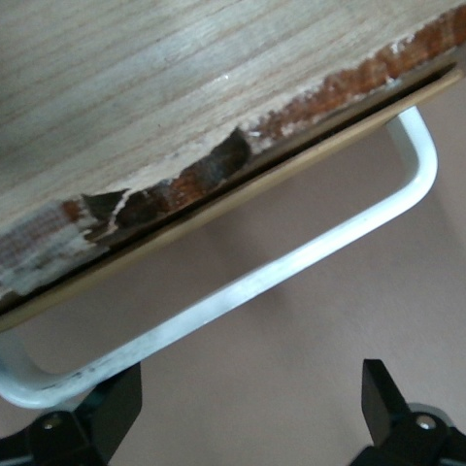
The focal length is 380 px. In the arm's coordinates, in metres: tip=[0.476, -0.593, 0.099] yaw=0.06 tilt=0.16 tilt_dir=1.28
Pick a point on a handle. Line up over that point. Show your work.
Handle: at (2, 358)
Where the gripper would land: (254, 331)
Error right in the image ≈ -0.091 m
Error up in the image ≈ 0.017 m, after correcting for the viewing angle (in raw pixels, the point is below the landing spot)
Image right, in the arm's axes = (cos(yaw), sin(yaw)) = (cos(0.06), sin(0.06)) = (0.998, 0.060)
Image up, in the arm's axes = (-sin(yaw), cos(yaw)) = (-0.060, 0.998)
Move = error right · image right + error up · image up = -0.091 · (0.998, 0.060) + 0.017 · (-0.060, 0.998) = (-0.092, 0.012) m
Target = tip + move = (0.476, -0.593) + (-0.092, 0.012) = (0.384, -0.581) m
Distance to move = √((-0.092)² + 0.012²) = 0.093 m
Lined up to begin with (within 0.02 m)? 0.093 ≥ 0.02, so no
